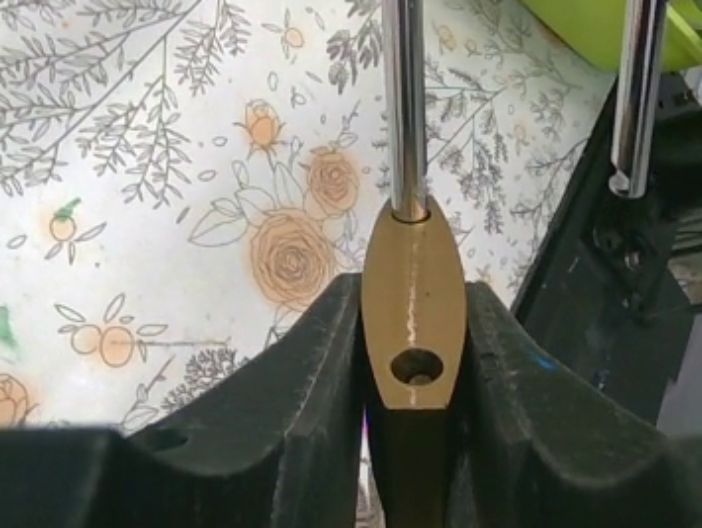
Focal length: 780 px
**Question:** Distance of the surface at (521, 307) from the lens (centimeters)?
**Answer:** 39.4

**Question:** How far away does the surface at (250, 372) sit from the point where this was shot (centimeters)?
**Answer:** 9.8

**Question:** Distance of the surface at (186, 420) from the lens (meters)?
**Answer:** 0.083

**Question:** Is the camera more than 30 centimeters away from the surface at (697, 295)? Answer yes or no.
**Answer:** Yes.

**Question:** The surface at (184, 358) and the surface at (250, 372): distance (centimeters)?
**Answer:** 18.4

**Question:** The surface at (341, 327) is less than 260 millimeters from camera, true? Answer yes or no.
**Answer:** Yes.

